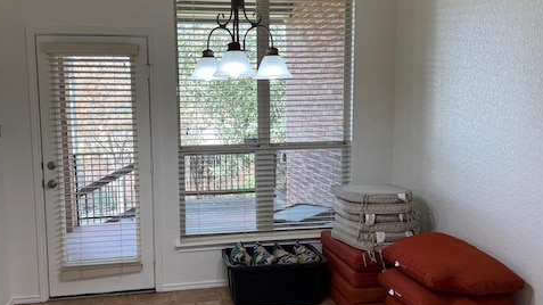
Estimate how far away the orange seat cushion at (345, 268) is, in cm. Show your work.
Endpoints: (326, 259), (380, 285)
Real size: about 40.3 cm
Size in the image = sqrt((380 - 326)^2 + (285 - 259)^2) = 60 px
Focal length: about 430 px
Depth = focal length * real size / size in the image = 430 * 40.3 / 60 = 288.8 cm
